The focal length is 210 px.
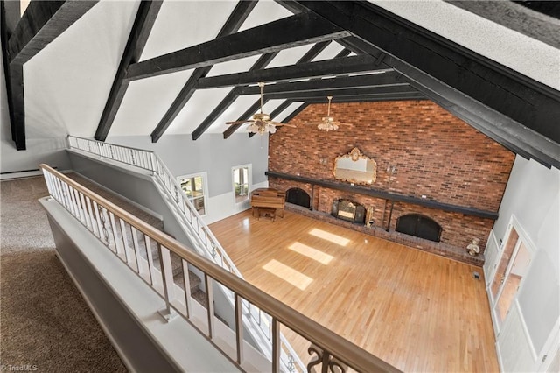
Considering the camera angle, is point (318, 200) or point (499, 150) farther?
point (318, 200)

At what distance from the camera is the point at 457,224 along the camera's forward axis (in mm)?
5582

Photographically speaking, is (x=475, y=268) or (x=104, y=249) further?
(x=475, y=268)

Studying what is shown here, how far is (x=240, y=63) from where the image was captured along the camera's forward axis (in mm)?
4188

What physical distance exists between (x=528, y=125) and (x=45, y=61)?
16.5 ft

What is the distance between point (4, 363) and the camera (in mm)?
1436

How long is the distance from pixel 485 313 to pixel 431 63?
5.08m

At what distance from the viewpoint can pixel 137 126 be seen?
511 cm

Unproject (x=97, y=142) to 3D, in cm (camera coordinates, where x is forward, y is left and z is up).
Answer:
(457, 388, 94)

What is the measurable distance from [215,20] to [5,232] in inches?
162

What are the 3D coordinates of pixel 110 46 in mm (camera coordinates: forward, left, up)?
(3145, 2476, 2041)

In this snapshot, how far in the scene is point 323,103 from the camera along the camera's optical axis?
7078 millimetres

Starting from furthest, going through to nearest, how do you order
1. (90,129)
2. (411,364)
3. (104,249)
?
(90,129) → (411,364) → (104,249)

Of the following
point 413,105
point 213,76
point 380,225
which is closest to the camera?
point 213,76

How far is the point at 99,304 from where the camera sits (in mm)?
1801

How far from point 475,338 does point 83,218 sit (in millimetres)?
5717

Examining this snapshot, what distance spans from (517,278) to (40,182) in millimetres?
9578

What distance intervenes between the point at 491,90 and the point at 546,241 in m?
2.99

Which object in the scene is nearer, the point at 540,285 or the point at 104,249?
the point at 104,249

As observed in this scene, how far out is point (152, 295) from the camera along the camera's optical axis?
1.40 metres

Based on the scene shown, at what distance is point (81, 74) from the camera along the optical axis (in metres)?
3.37

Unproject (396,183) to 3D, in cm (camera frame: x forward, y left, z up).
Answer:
(622, -338, 9)

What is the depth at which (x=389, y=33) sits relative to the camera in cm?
118
